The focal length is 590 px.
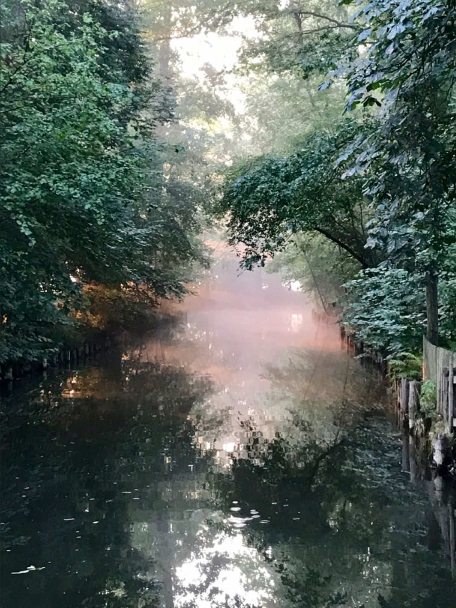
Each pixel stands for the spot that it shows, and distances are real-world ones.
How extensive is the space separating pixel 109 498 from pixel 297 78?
20742 millimetres

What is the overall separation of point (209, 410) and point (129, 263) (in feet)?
18.5

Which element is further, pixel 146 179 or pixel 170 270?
pixel 170 270

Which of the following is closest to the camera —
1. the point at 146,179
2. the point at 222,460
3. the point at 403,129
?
the point at 403,129

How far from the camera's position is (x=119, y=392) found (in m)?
14.8

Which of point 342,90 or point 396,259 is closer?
point 396,259

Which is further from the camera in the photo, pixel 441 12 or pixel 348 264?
pixel 348 264

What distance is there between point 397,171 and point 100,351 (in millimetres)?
16878

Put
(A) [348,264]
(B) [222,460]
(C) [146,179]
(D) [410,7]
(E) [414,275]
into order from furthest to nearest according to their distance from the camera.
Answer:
(A) [348,264], (C) [146,179], (E) [414,275], (B) [222,460], (D) [410,7]

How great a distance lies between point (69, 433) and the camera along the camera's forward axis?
10.9m

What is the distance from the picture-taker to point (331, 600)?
5219 millimetres

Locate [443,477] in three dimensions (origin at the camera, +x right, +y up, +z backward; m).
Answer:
(2.94, -2.37, -8.02)

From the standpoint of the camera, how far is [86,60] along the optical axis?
37.1 ft

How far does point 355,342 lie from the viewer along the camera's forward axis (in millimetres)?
21297

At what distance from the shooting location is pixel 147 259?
2245 centimetres

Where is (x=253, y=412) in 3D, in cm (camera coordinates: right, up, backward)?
(56, -237, -1280)

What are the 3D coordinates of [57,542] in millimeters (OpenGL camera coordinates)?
(-1839, -2569, -6316)

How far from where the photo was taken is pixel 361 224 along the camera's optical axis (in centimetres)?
1798

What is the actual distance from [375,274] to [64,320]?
330 inches

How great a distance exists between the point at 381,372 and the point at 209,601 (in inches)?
494

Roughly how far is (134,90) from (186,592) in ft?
55.3

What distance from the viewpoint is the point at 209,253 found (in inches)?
1278

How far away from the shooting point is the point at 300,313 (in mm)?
49469
